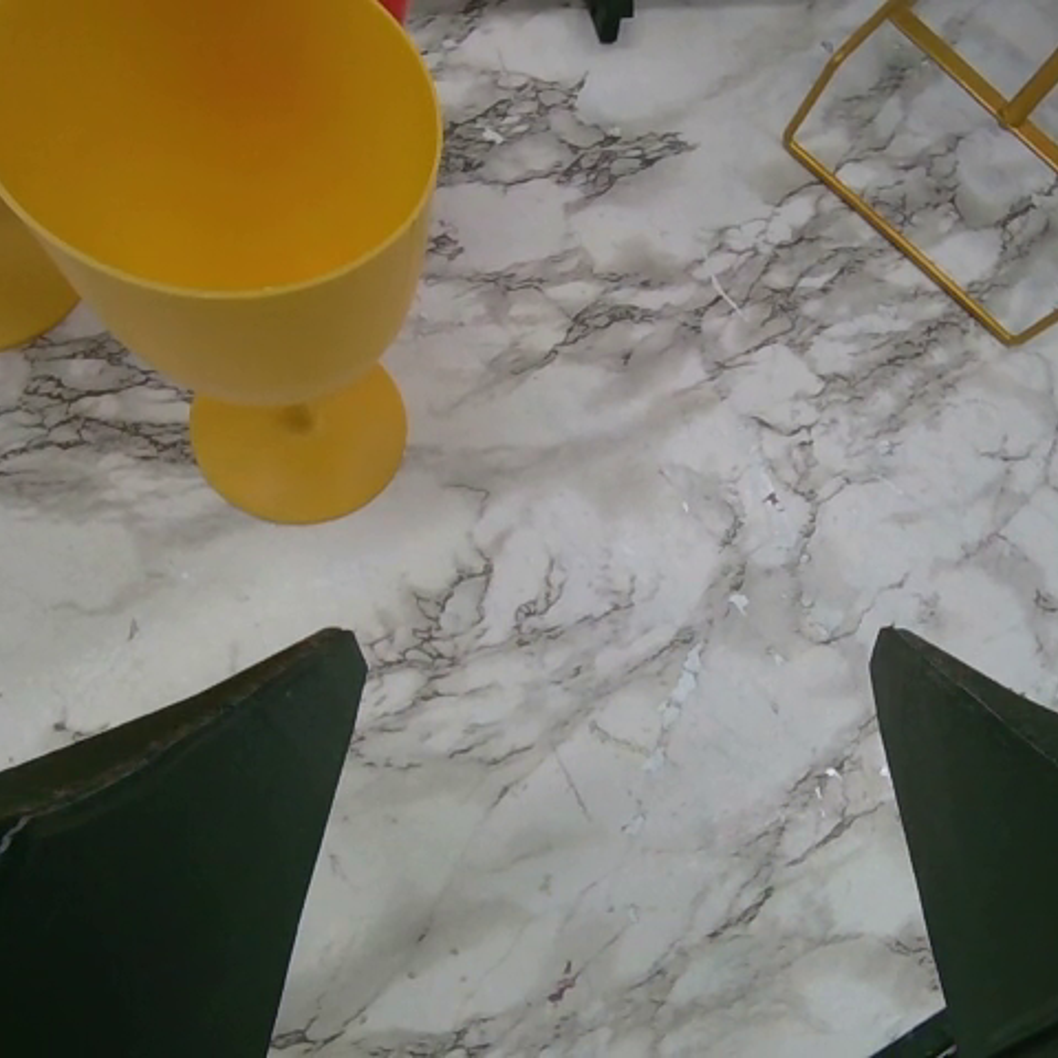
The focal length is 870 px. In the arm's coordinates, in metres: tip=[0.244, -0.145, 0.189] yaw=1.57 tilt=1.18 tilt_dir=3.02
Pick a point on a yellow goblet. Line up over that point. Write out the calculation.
Yellow goblet: pixel (219, 164)
Where the gripper would land: (499, 726)
Gap right in the picture ≈ -0.090 m
Gap up in the picture ≈ 0.129 m
Picture right, in the arm's axes = (cos(yaw), sin(yaw)) = (cos(1.57), sin(1.57)) = (0.001, 1.000)
Picture up, in the arm's axes = (-sin(yaw), cos(yaw)) = (-1.000, 0.001)
Move = gap right × picture right + gap up × picture up = -0.090 × (0.001, 1.000) + 0.129 × (-1.000, 0.001) = (-0.129, -0.090) m
New position = tip + move = (0.244, -0.145) + (-0.129, -0.090) = (0.115, -0.235) m
Length of the move = √((-0.129)² + (-0.090)²) = 0.157 m
Lined up already (within 0.02 m)? 0.157 ≥ 0.02, so no
